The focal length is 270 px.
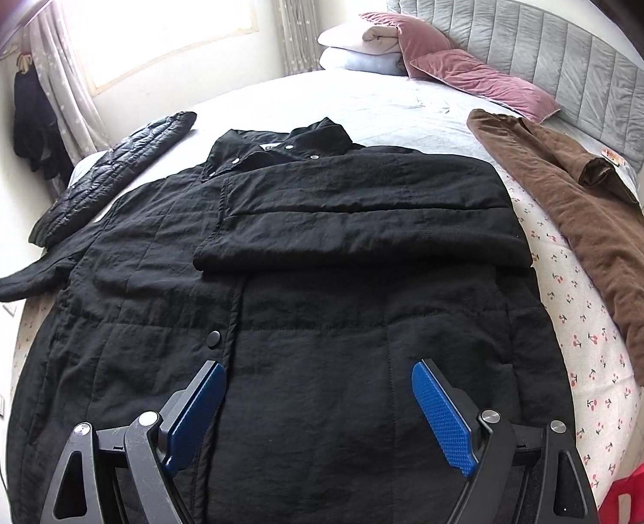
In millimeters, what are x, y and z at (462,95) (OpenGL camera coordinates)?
(574, 709, -832)

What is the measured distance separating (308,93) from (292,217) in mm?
808

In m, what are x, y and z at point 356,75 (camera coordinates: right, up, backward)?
(0.173, 0.953, -1.103)

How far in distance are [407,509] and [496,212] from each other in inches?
10.43

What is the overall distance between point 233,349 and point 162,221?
23.4 centimetres

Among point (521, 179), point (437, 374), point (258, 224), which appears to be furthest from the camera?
point (521, 179)

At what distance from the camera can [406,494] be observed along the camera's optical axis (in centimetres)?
10.5

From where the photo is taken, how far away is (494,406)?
0.133 meters

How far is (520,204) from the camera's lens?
1.044 feet

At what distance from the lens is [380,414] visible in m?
0.140

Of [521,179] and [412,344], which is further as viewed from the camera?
[521,179]

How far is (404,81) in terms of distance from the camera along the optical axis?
98.1cm

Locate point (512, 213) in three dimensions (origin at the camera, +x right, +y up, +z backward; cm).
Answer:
(20.0, 5.8, -22.5)

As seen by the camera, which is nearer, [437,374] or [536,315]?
[437,374]

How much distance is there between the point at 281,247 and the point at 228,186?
0.153 meters

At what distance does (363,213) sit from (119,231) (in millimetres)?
343

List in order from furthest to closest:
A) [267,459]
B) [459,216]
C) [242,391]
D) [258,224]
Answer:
[258,224], [459,216], [242,391], [267,459]

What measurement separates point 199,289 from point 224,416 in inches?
4.79

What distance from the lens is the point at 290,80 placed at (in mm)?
1123

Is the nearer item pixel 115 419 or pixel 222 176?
pixel 115 419

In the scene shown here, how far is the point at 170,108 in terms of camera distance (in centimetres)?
165.8

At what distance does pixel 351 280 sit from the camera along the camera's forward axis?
224mm

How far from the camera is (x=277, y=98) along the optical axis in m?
0.834
